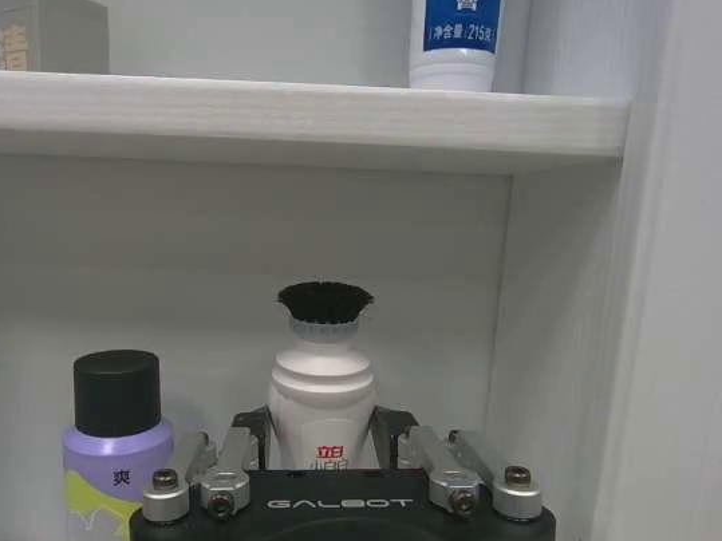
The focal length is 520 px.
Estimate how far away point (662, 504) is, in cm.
13.9
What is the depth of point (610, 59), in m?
0.16
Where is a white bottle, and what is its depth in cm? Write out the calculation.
Location: (456, 7)
Endpoints: (412, 29), (499, 33)
Size in pixels = sqrt((499 - 412)^2 + (33 - 29)^2) = 87 px
True size: about 3.3 cm
Distance = focal length * true size / size in pixels = 520 * 3.3 / 87 = 19.7 cm
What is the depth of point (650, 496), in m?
0.14
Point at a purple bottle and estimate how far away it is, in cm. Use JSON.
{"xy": [119, 442], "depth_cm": 20.0}
